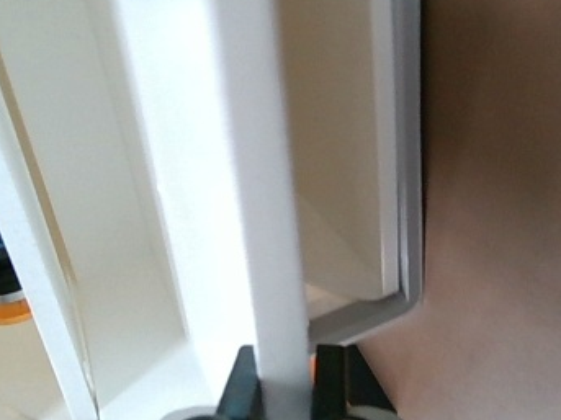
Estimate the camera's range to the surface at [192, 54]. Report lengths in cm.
About 17.1 centimetres from the camera.

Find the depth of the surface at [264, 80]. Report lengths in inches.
I'd say 6.5 inches.

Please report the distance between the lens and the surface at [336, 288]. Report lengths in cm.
Somewhere near 44.1 centimetres.

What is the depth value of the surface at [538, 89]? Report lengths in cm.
Somewhere near 26.8 centimetres.

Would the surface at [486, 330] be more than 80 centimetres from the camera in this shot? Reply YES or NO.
NO

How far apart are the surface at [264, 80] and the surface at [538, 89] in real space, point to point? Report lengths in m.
Roughly 0.158 metres.

